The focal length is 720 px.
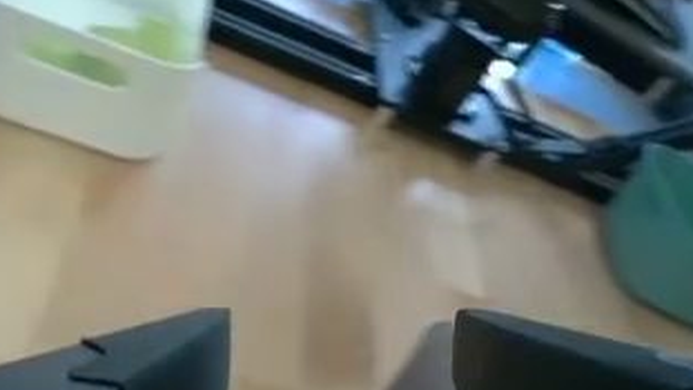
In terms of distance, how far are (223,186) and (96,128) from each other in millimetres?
95

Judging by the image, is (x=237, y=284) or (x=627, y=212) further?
(x=627, y=212)

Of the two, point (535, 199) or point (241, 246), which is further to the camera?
point (535, 199)

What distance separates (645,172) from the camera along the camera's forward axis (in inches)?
25.88

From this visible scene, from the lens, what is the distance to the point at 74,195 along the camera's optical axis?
1.359ft

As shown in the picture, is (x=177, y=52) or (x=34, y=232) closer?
(x=34, y=232)

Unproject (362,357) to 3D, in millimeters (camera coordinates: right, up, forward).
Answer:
(9, -99, 440)

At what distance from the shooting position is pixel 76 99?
0.414 metres

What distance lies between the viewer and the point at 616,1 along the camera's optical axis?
3.302 ft

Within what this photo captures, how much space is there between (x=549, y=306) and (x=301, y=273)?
0.719ft

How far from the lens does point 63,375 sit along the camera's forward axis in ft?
0.201

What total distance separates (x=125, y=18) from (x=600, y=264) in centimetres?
45.7

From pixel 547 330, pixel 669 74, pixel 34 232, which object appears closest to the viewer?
pixel 547 330

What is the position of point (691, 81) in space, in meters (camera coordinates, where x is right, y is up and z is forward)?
(0.447, 0.147, 0.984)

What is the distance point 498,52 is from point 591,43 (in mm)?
409

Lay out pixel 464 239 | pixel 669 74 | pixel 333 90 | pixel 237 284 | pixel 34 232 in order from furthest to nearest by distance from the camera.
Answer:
1. pixel 669 74
2. pixel 333 90
3. pixel 464 239
4. pixel 237 284
5. pixel 34 232

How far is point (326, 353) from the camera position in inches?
16.87

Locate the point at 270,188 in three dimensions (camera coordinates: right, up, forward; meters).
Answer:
(-0.055, 0.005, 0.509)

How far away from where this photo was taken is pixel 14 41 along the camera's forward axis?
0.385m

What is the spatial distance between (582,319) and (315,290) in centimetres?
24.2

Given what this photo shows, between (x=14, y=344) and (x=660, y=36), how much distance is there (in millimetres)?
932

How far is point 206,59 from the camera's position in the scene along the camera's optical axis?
1.921 ft

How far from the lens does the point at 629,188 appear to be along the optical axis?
668mm
